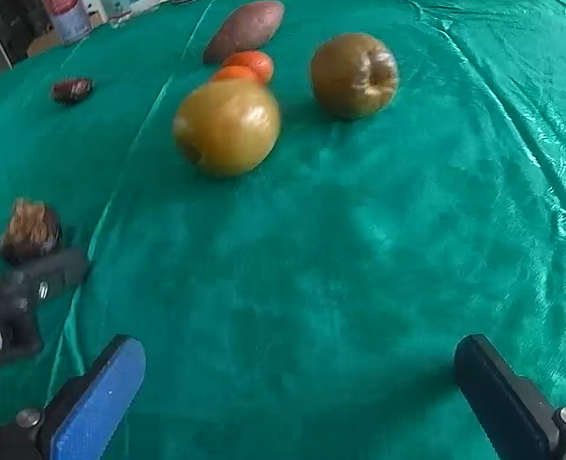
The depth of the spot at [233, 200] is 17 centimeters.
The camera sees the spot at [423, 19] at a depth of 29 centimeters.
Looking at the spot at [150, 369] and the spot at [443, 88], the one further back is the spot at [443, 88].
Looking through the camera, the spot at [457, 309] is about 12 centimeters away.
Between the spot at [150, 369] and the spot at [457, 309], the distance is 12 centimeters.
